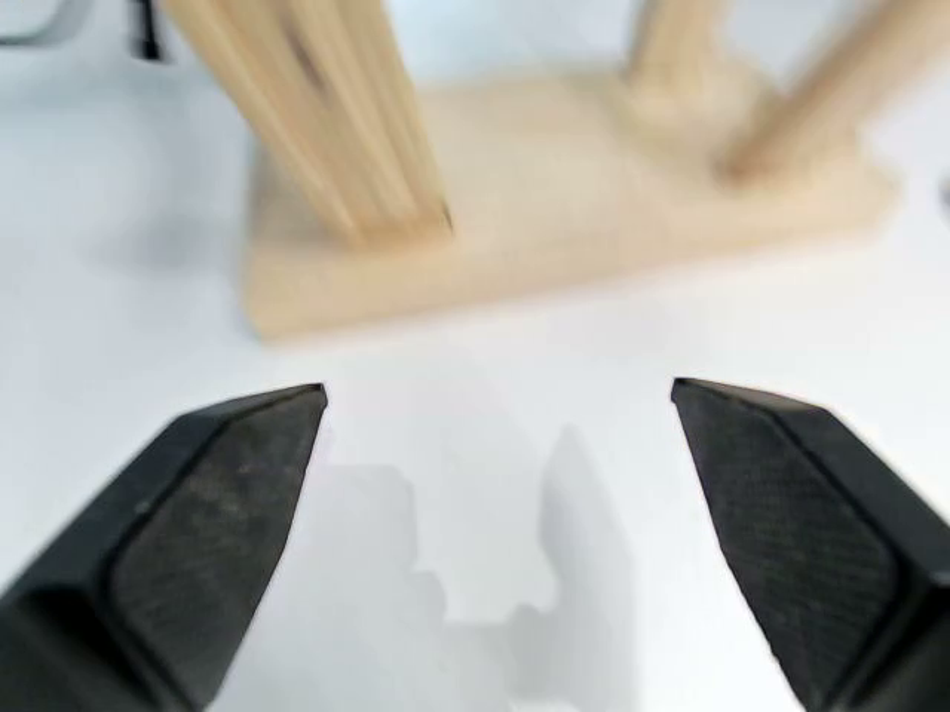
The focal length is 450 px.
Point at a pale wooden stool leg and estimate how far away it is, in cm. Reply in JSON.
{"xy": [312, 70], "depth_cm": 11.2}
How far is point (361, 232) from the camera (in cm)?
15.8
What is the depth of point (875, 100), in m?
0.140
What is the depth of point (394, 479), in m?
0.129
